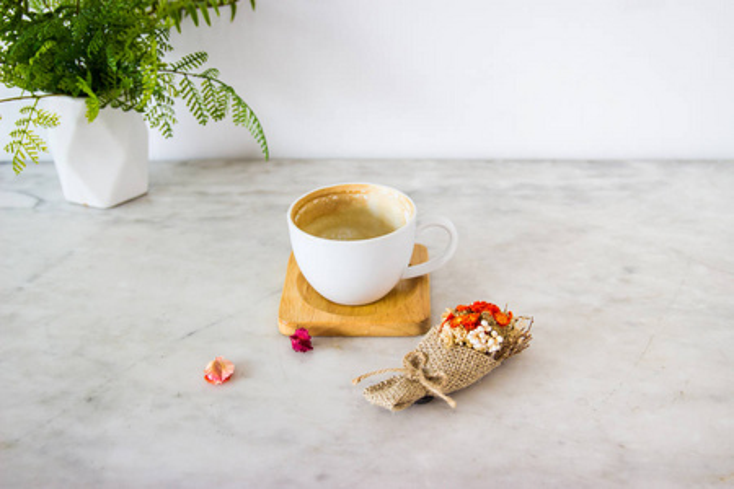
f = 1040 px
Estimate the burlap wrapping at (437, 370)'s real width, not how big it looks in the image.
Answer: Approx. 5.1 cm
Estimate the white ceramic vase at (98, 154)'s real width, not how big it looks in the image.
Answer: Approx. 9.1 cm
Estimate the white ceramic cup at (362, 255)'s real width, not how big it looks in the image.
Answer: Approx. 11.8 cm
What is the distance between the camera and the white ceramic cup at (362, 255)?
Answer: Approx. 72.2 cm
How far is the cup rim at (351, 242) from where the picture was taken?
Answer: Approx. 71.3 cm
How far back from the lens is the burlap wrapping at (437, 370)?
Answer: Approx. 68.7 cm
